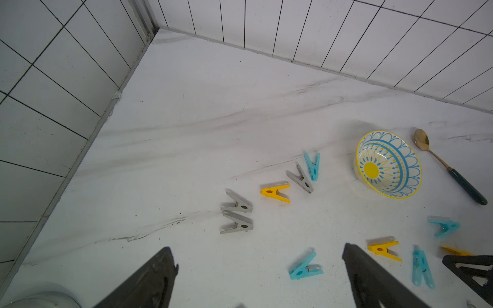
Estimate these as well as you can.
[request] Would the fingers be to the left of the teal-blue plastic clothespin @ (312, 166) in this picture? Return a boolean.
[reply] true
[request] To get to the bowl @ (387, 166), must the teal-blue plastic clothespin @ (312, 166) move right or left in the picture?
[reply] right
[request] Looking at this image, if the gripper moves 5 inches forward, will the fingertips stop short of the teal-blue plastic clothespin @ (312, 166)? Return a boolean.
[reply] true
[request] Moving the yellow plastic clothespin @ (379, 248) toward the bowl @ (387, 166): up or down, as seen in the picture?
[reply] up
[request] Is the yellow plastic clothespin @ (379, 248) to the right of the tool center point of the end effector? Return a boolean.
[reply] true
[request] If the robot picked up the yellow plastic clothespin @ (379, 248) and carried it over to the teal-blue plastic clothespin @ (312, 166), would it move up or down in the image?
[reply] up
